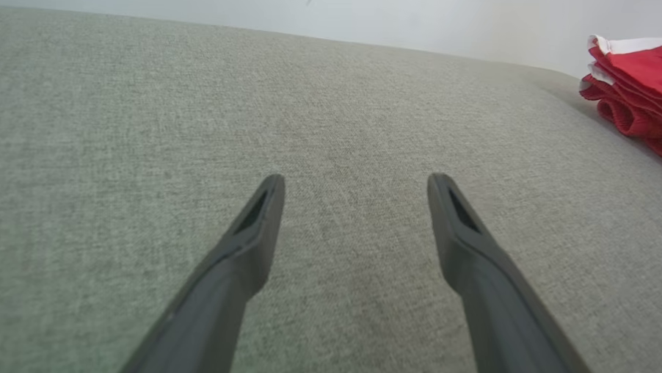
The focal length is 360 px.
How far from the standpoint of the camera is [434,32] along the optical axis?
23.01 inches

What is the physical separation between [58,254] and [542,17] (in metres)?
0.795

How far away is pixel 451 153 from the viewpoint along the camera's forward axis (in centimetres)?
19.6

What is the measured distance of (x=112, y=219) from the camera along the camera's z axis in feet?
0.366

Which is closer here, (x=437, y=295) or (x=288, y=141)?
(x=437, y=295)

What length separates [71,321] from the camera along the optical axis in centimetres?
8.9

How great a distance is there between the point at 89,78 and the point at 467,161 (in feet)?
0.634

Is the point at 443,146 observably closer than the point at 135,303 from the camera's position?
No

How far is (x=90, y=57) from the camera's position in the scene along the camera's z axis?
0.183 m

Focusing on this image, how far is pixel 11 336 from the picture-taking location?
0.084 metres

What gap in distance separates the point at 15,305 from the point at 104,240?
2.4cm

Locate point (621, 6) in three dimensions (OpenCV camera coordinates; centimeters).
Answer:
(60.2, -36.9, 66.4)

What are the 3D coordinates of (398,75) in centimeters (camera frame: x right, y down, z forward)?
(5.3, -8.8, 27.8)

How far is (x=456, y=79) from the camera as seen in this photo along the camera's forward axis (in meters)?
0.314

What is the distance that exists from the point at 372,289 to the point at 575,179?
0.565 feet

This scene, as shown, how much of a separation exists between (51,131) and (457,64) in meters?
0.348

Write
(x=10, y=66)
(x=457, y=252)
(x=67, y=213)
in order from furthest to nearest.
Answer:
(x=10, y=66) → (x=67, y=213) → (x=457, y=252)

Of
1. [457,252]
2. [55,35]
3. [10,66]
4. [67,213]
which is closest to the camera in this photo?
[457,252]

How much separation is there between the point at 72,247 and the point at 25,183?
1.25 inches

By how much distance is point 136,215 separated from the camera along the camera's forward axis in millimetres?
115

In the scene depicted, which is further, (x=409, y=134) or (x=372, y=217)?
(x=409, y=134)

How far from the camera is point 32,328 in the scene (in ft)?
0.281

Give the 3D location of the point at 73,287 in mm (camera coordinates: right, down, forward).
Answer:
(-65, 25, 95)
